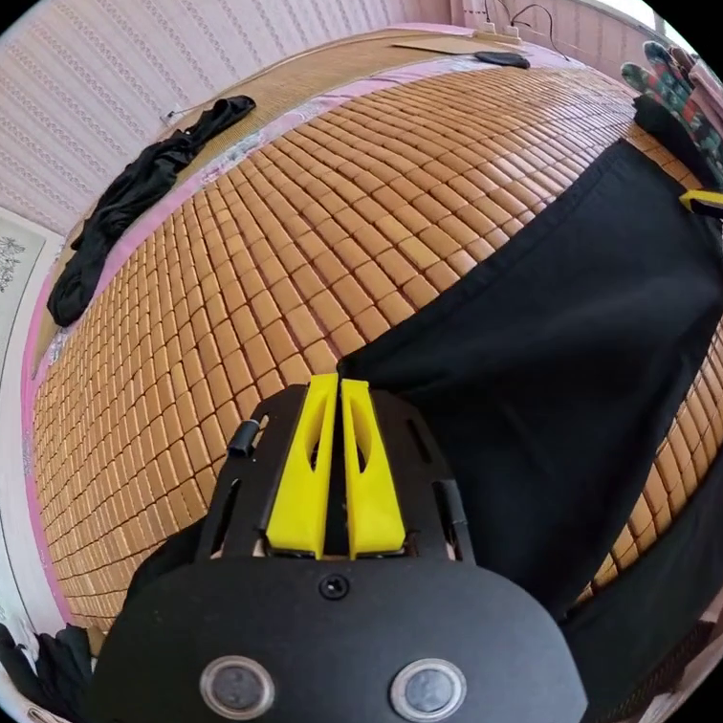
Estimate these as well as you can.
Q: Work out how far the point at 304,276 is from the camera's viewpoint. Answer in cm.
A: ~29 cm.
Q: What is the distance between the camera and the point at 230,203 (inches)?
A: ~15 in.
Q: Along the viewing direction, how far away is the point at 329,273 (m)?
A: ~0.28 m.
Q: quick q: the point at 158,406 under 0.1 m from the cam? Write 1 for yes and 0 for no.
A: 0
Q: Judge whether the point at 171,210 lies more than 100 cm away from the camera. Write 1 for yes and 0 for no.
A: 0
